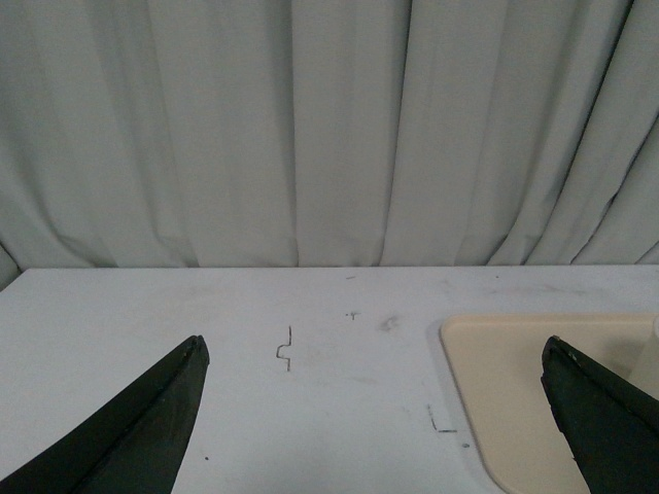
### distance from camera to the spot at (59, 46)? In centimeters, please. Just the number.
41.3

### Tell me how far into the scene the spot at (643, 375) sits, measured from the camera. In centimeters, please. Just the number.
38.0

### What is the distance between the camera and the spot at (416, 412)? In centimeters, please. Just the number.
38.5

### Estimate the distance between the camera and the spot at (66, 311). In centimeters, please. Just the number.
52.0

